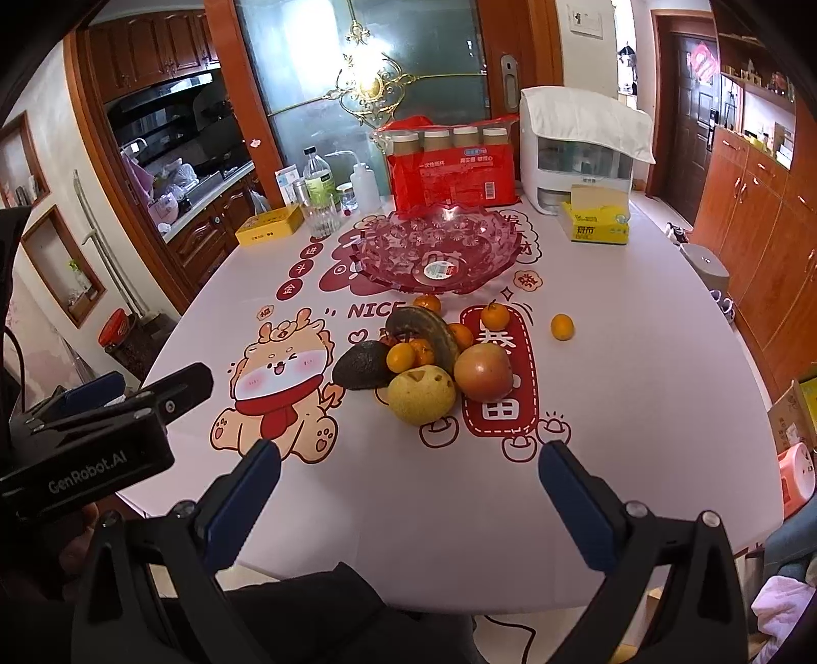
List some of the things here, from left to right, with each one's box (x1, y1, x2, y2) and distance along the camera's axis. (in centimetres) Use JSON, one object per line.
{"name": "yellow box", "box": [235, 205, 303, 246], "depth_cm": 71.2}
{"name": "clear drinking glass", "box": [302, 206, 344, 240], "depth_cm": 67.1}
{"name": "clear plastic bottle", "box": [303, 146, 337, 207], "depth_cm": 68.9}
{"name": "white pump bottle", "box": [325, 150, 382, 215], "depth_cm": 67.3}
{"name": "dark green avocado", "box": [332, 340, 395, 390], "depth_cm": 36.9}
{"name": "pink glass fruit bowl", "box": [353, 204, 521, 293], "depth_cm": 57.0}
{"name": "red plastic package", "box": [376, 115, 518, 211], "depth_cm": 59.9}
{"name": "small orange citrus fruit", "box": [387, 342, 416, 374], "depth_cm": 35.6}
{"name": "small orange citrus fruit", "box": [409, 338, 435, 367], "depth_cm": 37.2}
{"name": "small orange citrus fruit", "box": [413, 294, 442, 314], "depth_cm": 43.5}
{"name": "small orange citrus fruit", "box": [448, 323, 474, 351], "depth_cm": 38.7}
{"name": "small orange citrus fruit", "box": [480, 301, 510, 331], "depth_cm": 40.4}
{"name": "white countertop appliance", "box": [520, 86, 655, 215], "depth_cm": 43.6}
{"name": "small orange citrus fruit", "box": [550, 314, 575, 341], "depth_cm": 38.1}
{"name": "yellow box", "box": [560, 202, 629, 245], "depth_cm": 48.9}

